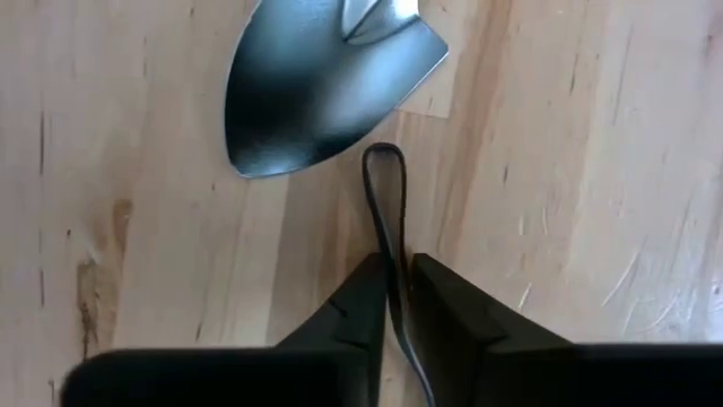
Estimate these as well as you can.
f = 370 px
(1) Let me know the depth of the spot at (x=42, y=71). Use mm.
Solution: 82 millimeters from the camera.
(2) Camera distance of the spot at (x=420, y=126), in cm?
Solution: About 9.0 centimeters.
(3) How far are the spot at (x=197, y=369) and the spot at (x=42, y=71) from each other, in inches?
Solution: roughly 3.5 inches
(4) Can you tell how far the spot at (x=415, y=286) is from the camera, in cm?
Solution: Depth: 9.5 centimeters.
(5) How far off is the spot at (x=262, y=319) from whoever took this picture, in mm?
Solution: That's 93 millimeters.
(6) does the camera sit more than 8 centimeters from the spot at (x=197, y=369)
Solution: no
